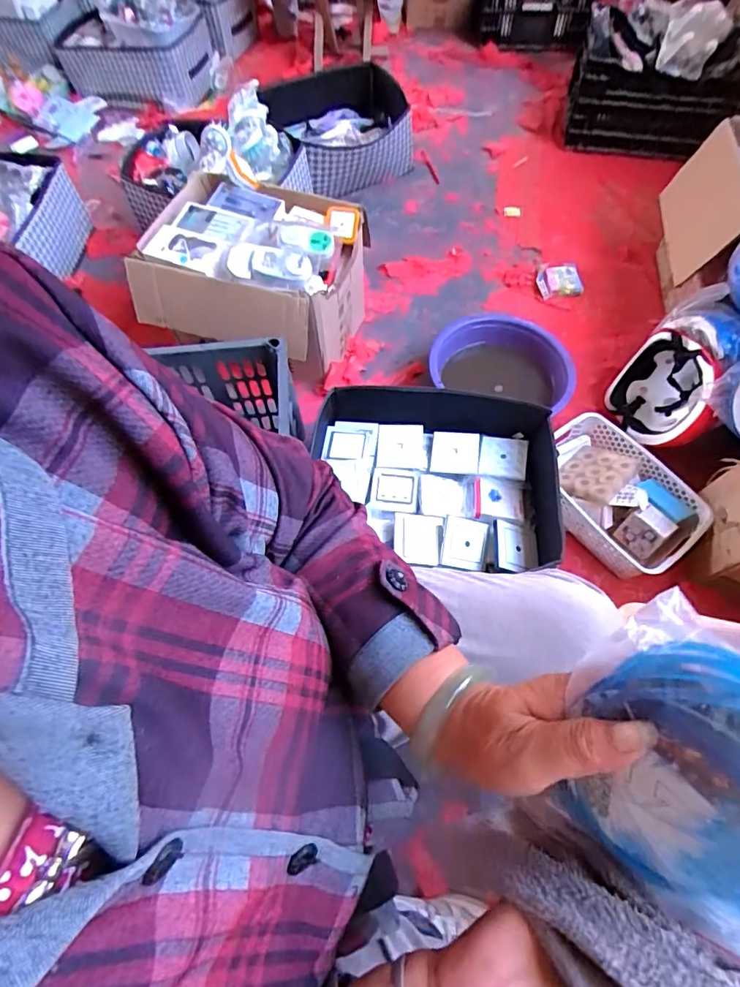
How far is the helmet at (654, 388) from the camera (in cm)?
97.4
